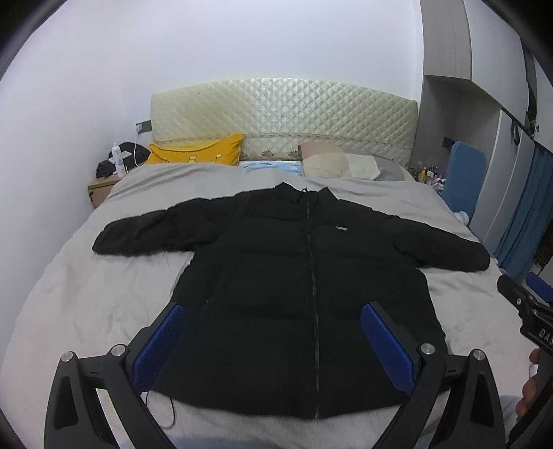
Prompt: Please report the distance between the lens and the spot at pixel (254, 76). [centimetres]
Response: 107.8 centimetres

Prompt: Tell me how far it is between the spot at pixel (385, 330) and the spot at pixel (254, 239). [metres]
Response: 0.475 metres

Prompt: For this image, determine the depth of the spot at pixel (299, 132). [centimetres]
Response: 120.3 centimetres

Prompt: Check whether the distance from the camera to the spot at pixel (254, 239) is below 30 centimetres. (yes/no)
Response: no

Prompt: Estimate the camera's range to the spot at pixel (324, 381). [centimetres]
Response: 25.3 centimetres

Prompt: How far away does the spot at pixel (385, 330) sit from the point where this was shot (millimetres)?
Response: 80 millimetres

